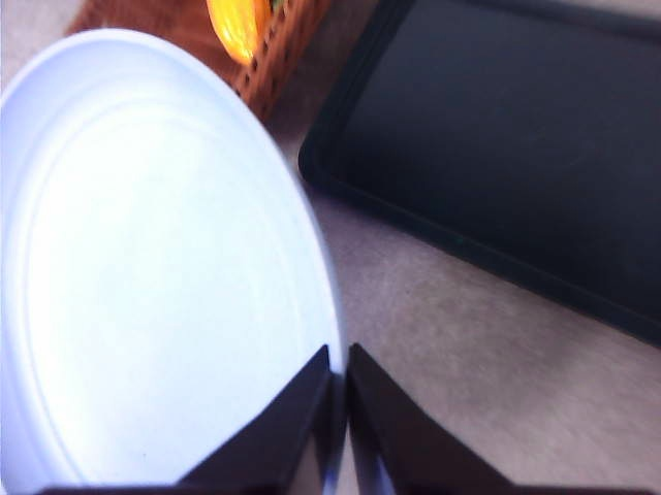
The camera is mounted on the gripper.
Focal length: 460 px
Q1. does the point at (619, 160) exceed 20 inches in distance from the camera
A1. no

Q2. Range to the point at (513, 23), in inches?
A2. 11.2 inches

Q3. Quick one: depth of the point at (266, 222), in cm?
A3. 15.3 centimeters

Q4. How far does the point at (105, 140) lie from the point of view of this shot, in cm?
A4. 18.9 centimeters

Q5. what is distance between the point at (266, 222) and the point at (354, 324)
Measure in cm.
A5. 14.4 centimeters

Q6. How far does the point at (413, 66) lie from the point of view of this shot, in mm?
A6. 305 millimeters

